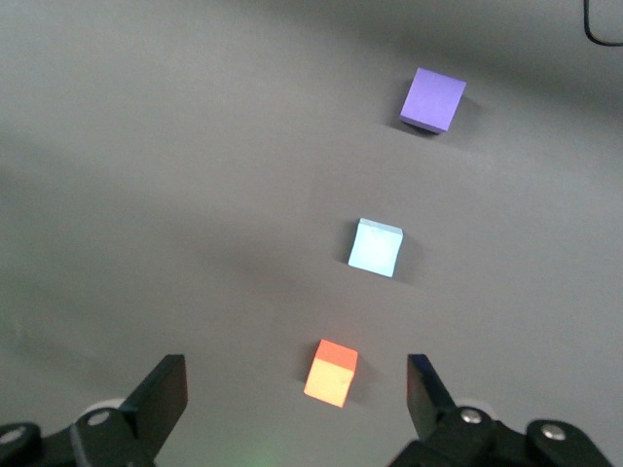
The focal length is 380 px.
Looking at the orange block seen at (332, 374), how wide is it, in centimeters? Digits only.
6.2
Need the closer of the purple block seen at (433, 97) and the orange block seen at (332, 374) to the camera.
purple block
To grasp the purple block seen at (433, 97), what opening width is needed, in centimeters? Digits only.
6.0
